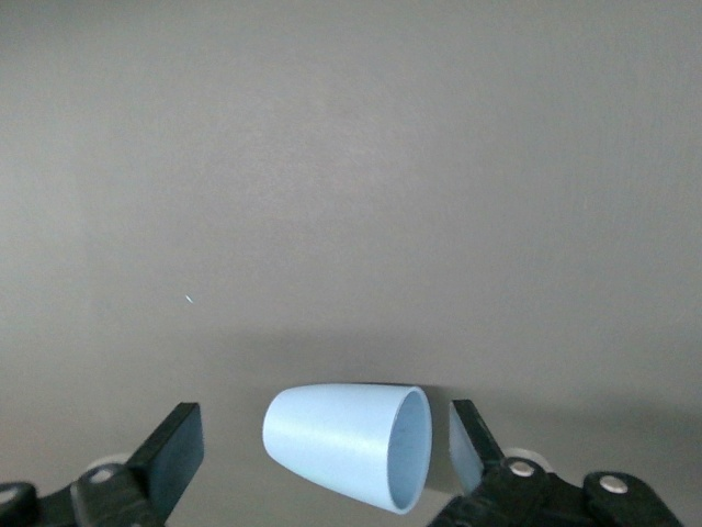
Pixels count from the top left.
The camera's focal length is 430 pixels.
**Question:** Judge whether point (372,426) lies more than 500 millimetres away from the camera.
**Answer:** No.

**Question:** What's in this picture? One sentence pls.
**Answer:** A pale, tapered cup lies on its side on a plain grey surface between two black gripper fingers.

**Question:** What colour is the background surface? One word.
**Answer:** Grey

**Question:** The cup seen at (347,445) — depth (millimeters)?
**Answer:** 260 millimetres.

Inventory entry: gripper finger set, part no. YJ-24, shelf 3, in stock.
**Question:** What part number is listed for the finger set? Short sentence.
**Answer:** The finger set is listed as part no. YJ-24.

**Question:** Point (294,71) is further than point (455,440) by how much (millimeters)?
**Answer:** 190 millimetres.

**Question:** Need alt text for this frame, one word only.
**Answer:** Cup

